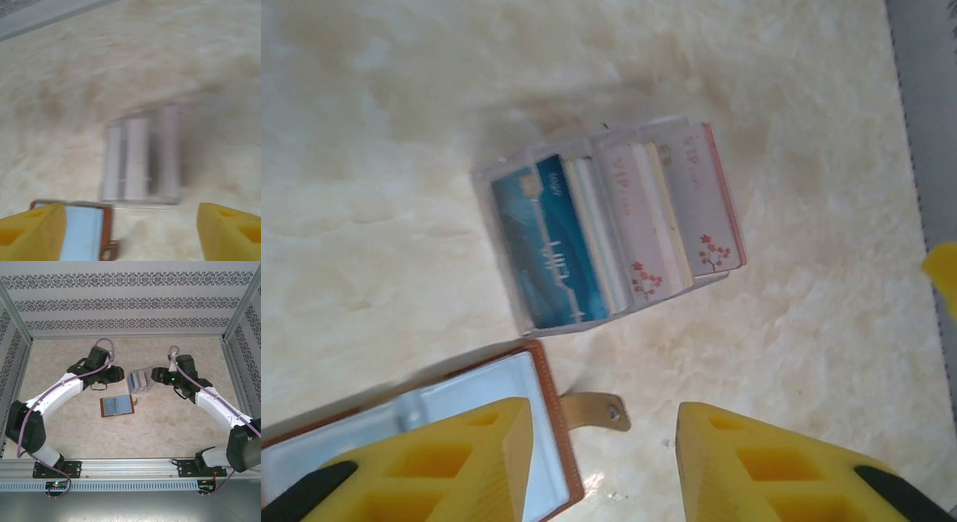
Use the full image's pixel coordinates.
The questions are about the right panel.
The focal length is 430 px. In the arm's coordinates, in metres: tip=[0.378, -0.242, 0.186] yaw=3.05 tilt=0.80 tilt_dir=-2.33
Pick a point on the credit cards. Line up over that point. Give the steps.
Credit cards: pixel (610, 234)
Going straight down, the gripper lands at: (439, 364)
Gap right in the image ≈ 0.071 m
Gap up in the image ≈ 0.070 m
Image right, in the arm's axes = (cos(yaw), sin(yaw)) = (cos(3.05), sin(3.05)) = (-0.996, 0.091)
Image up, in the arm's axes = (-sin(yaw), cos(yaw)) = (-0.091, -0.996)
Move = gap right * image right + gap up * image up = 0.071 * (-0.996, 0.091) + 0.070 * (-0.091, -0.996) = (-0.077, -0.063) m
New position = tip + move = (0.378, -0.242) + (-0.077, -0.063) = (0.301, -0.305) m
Length of the move = sqrt((-0.077)^2 + (-0.063)^2) = 0.099 m
Lined up to begin with (within 0.02 m)? 0.099 >= 0.02, so no
